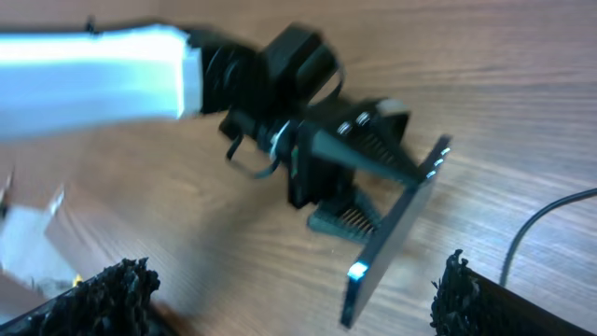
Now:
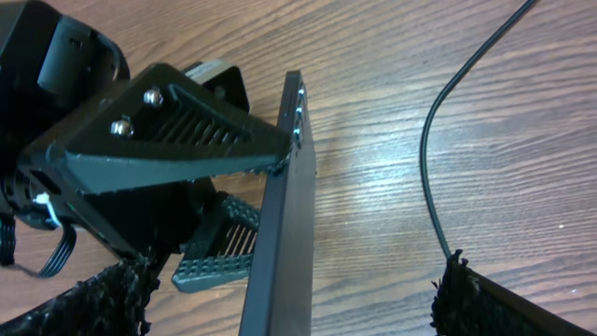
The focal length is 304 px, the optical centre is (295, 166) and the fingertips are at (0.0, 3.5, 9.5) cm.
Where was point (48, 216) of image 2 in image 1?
[271, 147]
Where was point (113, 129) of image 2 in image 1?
[342, 126]
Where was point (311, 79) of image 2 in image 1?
[457, 135]
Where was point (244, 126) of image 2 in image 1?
[401, 156]
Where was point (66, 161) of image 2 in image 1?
[317, 132]
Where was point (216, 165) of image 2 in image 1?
[383, 168]
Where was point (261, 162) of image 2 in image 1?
[407, 180]
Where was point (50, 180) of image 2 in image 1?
[296, 135]
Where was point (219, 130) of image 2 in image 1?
[389, 149]
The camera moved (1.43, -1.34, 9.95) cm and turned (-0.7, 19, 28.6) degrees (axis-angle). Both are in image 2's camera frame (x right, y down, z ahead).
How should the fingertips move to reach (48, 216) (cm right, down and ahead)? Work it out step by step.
Same point in image 1: (271, 147)
Lens distortion: small
With the camera's turn undone = (271, 147) rotated by (0.7, -19, -28.6) degrees = (159, 183)
Disparity in x = 159 - 48 = 111 px
Pixels from centre = 159 - 295 = -136 px
Depth = (focal length · move right - pixels from centre · move ahead) / disparity = (304 · 1.43 - (-136) · 9.95) / 111 = (434.72 - (-1353.2)) / 111 = 1787.92 / 111 = 16.1 cm
Right of the camera ≈ -13.3 cm
Down from the camera ≈ 2.6 cm
From the fingertips = (right, down, depth) - fingertips = (-13.3, 2.6, 16.1) - (0.0, 3.5, 9.5) = (-13.3, -0.9, 6.6) cm
If I closed now, would that point be between the fingertips? no
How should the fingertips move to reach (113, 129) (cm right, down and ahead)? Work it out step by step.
Same point in image 1: (342, 126)
Lens distortion: small
With the camera's turn undone = (342, 126) rotated by (0.7, -19, -28.6) degrees = (218, 129)
Disparity in x = 218 - 113 = 105 px
Pixels from centre = 218 - 295 = -77 px
Depth = (focal length · move right - pixels from centre · move ahead) / disparity = (304 · 1.43 - (-77) · 9.95) / 105 = (434.72 - (-766.15)) / 105 = 1200.87 / 105 = 11.4 cm
Right of the camera = (x - centre x) · depth / focal length = (113 - 295) · 11.4 / 304 = -6.8 cm
Down from the camera = (y - centre y) · depth / focal length = (129 - 166) · 11.4 / 304 = -1.4 cm
From the fingertips = (right, down, depth) - fingertips = (-6.8, -1.4, 11.4) - (0.0, 3.5, 9.5) = (-6.8, -4.9, 1.9) cm
If I closed now, would that point be between the fingertips? no
